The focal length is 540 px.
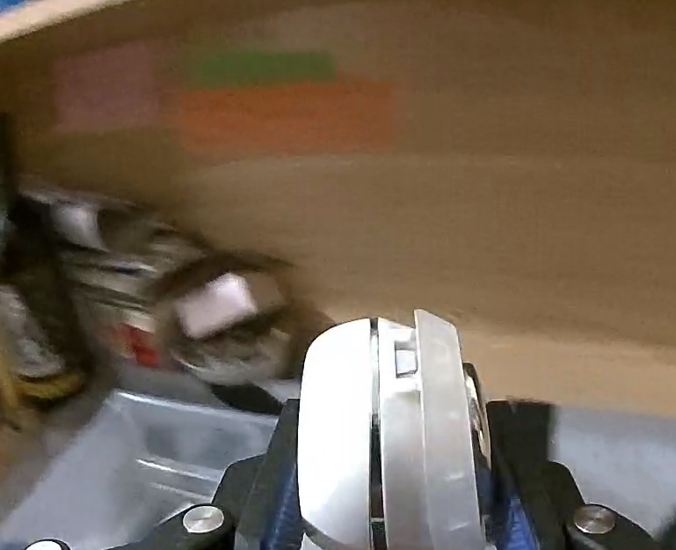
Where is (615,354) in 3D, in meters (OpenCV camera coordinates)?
(0.238, 0.068, 0.420)

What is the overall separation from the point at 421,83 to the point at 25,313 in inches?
14.35

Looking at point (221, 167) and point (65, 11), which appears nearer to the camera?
point (65, 11)

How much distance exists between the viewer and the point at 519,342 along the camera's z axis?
0.451 m

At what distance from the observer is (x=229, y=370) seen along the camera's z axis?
17.49 inches

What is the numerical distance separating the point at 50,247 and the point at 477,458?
413 millimetres

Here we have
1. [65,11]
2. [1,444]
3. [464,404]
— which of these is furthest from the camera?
[1,444]

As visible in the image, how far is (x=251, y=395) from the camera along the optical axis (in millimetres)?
445

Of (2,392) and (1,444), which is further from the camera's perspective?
(2,392)

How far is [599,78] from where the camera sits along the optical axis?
0.346m

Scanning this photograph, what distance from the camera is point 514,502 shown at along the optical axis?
0.083 m

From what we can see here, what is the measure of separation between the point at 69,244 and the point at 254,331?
0.185 meters

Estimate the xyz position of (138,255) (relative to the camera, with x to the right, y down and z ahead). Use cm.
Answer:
(-17.7, -1.7, 45.9)

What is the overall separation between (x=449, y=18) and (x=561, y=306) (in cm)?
25.0

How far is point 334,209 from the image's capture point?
468mm

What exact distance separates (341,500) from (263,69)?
1.366 ft

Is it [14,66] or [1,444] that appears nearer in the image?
[1,444]

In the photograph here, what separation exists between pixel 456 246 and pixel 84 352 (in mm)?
340

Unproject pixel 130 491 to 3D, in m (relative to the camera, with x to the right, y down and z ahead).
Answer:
(-0.156, 0.157, 0.358)

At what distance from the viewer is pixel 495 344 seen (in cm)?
46.1

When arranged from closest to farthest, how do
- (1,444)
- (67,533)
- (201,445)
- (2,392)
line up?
(67,533), (201,445), (1,444), (2,392)

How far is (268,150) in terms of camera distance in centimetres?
46.8

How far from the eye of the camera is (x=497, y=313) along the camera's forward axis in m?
0.449
